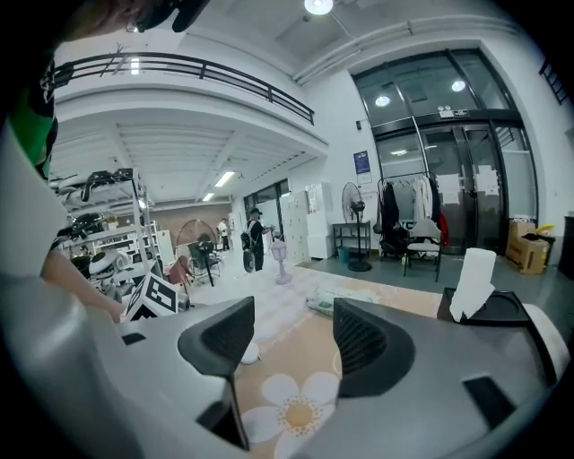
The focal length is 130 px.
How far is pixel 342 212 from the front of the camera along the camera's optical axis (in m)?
2.968

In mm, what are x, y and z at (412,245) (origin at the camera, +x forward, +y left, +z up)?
(1593, -1778, -178)

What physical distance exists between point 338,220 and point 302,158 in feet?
6.197

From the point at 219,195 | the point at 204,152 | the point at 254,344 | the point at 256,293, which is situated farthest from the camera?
the point at 219,195

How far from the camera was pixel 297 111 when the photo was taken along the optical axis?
253.3 cm

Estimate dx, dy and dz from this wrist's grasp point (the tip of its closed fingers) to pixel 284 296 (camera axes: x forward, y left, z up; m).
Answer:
(0.369, 0.014, -0.181)

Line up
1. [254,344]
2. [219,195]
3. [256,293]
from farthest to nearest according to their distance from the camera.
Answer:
1. [219,195]
2. [256,293]
3. [254,344]

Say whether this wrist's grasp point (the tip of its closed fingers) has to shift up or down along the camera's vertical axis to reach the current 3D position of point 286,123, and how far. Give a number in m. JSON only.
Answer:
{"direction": "up", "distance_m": 1.967}

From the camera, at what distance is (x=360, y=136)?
2327 mm

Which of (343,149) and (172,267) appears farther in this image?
(343,149)

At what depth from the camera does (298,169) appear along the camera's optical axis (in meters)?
3.598

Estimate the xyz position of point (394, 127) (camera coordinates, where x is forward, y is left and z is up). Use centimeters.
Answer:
(196.9, -213.9, 217.8)

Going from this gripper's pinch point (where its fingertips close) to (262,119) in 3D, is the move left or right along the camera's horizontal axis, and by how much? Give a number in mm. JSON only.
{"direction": "left", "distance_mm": 417}

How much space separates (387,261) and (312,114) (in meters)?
3.916

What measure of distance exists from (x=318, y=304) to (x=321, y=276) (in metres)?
0.246

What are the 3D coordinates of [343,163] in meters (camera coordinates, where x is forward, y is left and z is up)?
(2.721, -1.167, 1.546)

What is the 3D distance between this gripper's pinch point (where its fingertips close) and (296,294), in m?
0.409

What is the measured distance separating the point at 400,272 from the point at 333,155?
2.750 m

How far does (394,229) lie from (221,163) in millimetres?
4003

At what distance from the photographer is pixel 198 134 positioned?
5.914ft

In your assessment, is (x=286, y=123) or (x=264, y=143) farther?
(x=264, y=143)

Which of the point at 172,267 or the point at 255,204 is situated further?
the point at 255,204

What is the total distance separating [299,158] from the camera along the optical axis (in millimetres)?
3413

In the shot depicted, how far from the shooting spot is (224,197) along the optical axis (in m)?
5.123

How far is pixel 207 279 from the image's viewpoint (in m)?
3.222

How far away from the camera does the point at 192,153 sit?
229.2cm

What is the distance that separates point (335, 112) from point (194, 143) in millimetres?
3182
